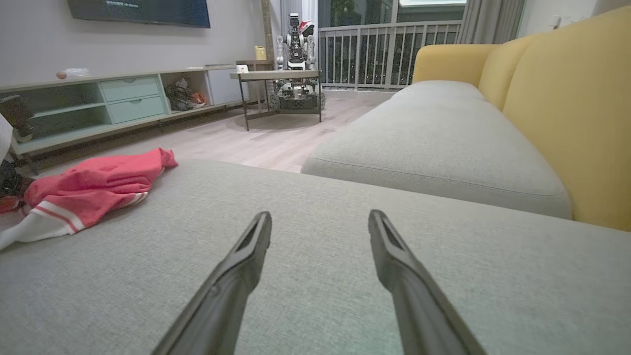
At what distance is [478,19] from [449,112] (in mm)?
2371

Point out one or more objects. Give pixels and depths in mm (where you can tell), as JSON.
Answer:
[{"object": "cabinet", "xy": [114, 98], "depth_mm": 1596}, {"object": "small table", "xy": [276, 74]}, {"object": "garment", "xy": [88, 190], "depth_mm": 270}]

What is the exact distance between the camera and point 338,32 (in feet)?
10.53

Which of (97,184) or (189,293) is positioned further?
(97,184)

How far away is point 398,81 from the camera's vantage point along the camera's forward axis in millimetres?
3131

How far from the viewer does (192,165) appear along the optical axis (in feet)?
1.38

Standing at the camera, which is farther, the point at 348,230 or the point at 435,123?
the point at 435,123

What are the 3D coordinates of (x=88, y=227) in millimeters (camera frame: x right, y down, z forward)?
(-252, 54, 260)

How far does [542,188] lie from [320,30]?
139.26 inches

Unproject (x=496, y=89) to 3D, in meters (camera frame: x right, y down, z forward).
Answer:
(0.919, -0.452, 1.233)

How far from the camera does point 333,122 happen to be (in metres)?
2.17

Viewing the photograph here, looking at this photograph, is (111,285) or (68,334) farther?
(111,285)

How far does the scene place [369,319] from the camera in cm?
15.5

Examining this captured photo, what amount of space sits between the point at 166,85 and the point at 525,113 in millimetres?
2485

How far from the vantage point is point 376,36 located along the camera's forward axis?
304.5cm

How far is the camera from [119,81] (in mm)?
1601

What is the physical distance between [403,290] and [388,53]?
11.490 feet

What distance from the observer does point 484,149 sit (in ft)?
1.69
